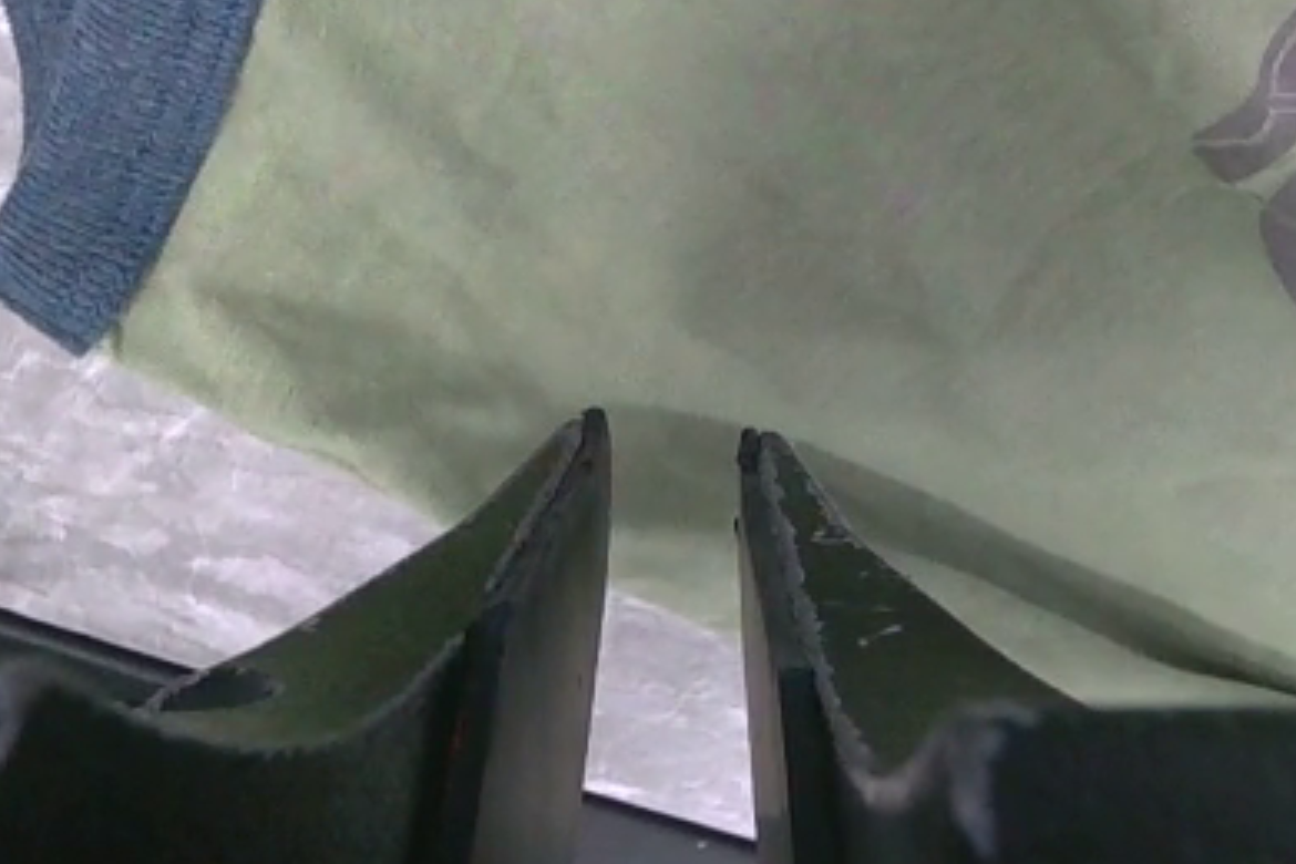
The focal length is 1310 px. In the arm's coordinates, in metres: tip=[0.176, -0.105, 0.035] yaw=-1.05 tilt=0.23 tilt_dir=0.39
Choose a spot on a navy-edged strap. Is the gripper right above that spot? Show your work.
Navy-edged strap: pixel (134, 71)
Spot straight below the gripper: (674, 305)
Error right in the image ≈ -0.057 m
Error up in the image ≈ 0.039 m
Image right, in the arm's axes = (cos(yaw), sin(yaw)) = (cos(-1.05), sin(-1.05)) = (0.498, -0.867)
Image up, in the arm's axes = (-sin(yaw), cos(yaw)) = (0.867, 0.498)
Move = error right × image right + error up × image up = -0.057 × (0.498, -0.867) + 0.039 × (0.867, 0.498) = (0.005, 0.069) m
Target = tip + move = (0.176, -0.105) + (0.005, 0.069) = (0.181, -0.036) m
Distance to move = √(0.005² + 0.069²) = 0.069 m
Lined up (within 0.02 m)? 0.069 ≥ 0.02, so no
